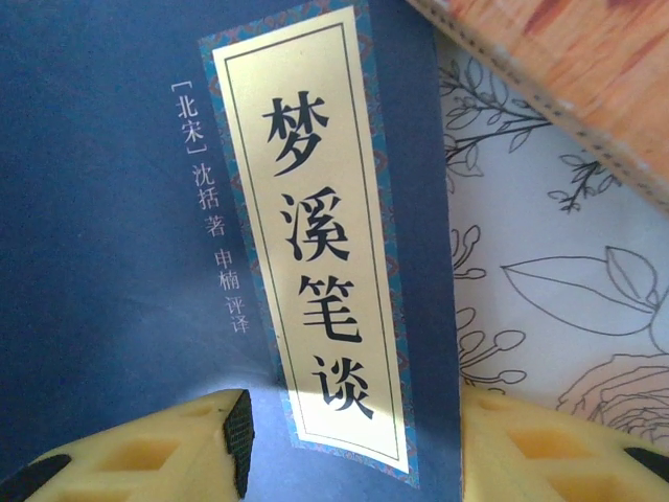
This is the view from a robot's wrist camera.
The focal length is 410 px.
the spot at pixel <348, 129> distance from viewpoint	7.8 cm.
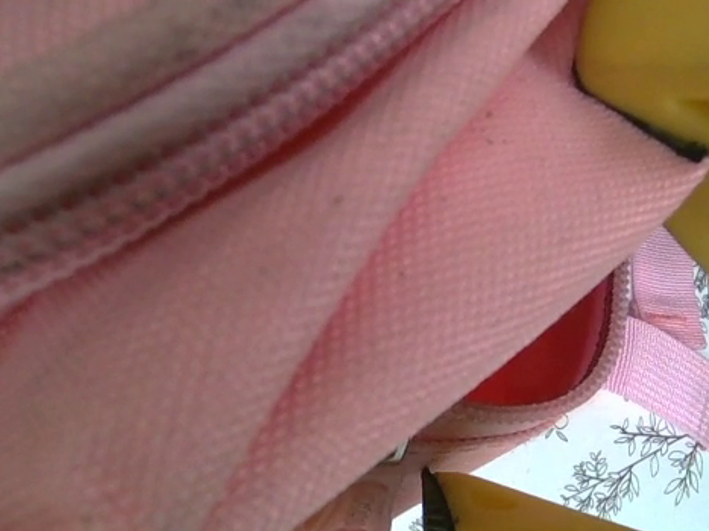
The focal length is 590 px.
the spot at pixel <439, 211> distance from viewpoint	5.2 cm.
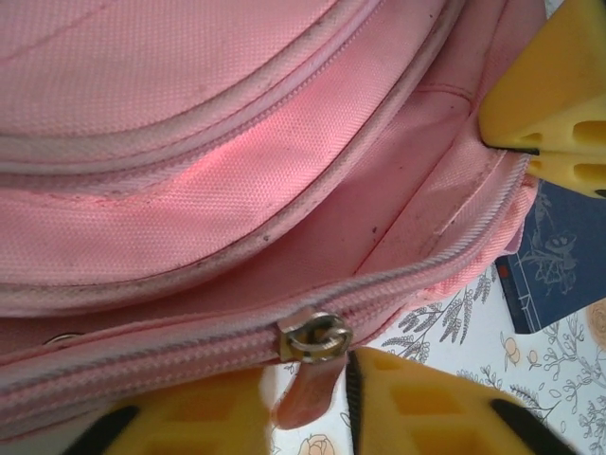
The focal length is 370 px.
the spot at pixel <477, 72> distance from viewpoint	12.2 cm.
